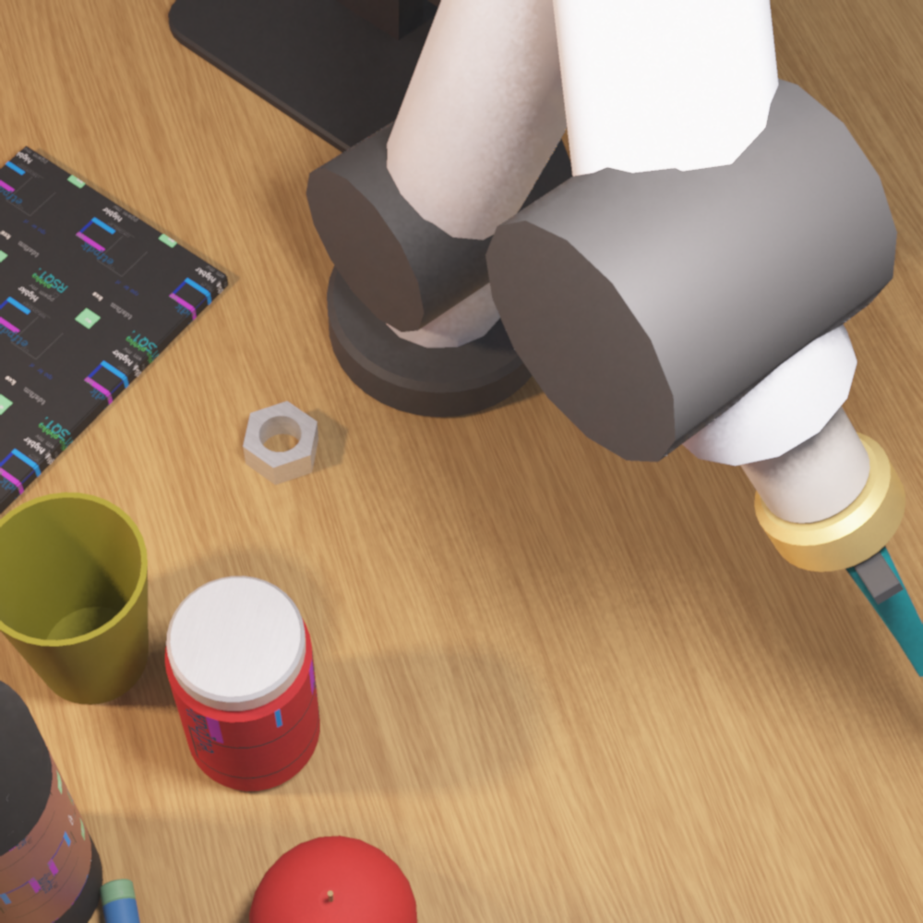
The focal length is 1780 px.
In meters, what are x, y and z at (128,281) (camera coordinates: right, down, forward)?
(-0.200, -0.109, 1.072)

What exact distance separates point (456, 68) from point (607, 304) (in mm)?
227

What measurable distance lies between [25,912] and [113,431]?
30.9 centimetres

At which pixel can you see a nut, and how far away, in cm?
(279, 425), 102.5 cm

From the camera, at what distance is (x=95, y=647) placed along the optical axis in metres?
0.87

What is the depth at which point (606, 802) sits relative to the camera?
3.049 feet

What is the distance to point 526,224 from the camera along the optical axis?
2.014 ft

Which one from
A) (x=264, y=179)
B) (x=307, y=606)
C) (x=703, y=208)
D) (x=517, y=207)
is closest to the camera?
(x=703, y=208)

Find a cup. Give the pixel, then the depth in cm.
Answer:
[75,593], 95.8 cm

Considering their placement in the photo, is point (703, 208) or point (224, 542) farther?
point (224, 542)

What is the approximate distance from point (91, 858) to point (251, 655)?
0.14 meters

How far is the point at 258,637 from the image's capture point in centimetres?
83.7

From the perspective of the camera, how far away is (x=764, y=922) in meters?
0.90

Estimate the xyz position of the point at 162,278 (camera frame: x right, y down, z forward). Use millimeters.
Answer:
(-180, -110, 1074)

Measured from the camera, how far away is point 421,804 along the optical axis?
926mm

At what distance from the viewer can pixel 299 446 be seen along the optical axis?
1.01m

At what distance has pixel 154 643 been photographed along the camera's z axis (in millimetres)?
966

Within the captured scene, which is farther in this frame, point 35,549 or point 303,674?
point 35,549

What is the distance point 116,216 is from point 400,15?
0.751ft
